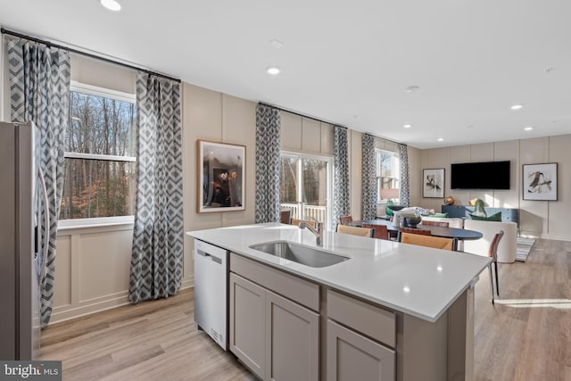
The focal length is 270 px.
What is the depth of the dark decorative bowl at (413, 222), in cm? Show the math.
Edge pixels: (403, 221), (421, 221)
Physical span: about 24.3 cm
Span in pixels = 421 - 403 = 18 px
Depth = focal length * physical span / span in pixels = 270 * 24.3 / 18 = 364.5 cm
